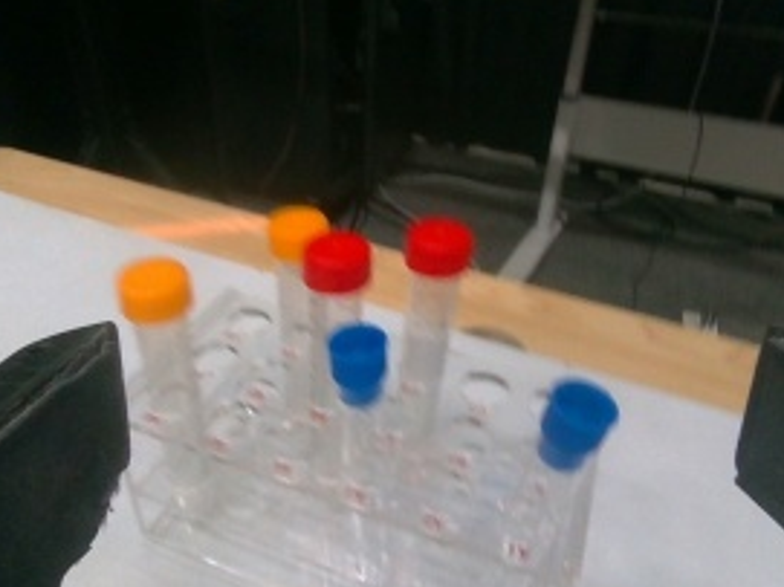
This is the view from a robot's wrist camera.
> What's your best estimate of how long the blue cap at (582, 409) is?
23 mm.
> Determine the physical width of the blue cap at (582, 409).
13 mm.
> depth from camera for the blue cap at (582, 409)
149 mm.
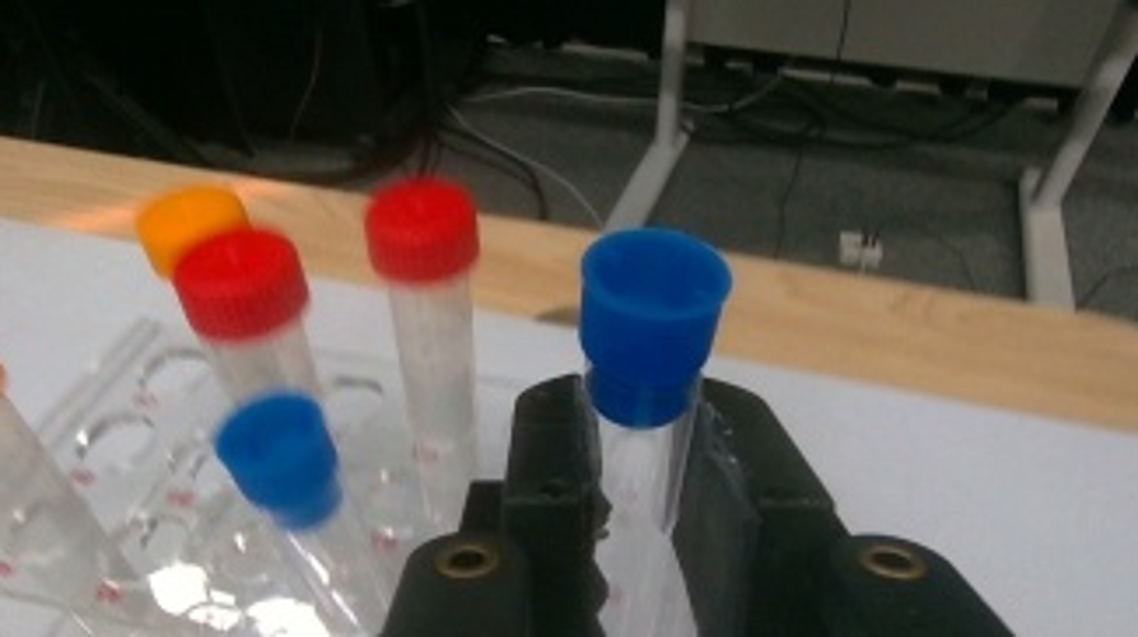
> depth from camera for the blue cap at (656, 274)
72 mm.
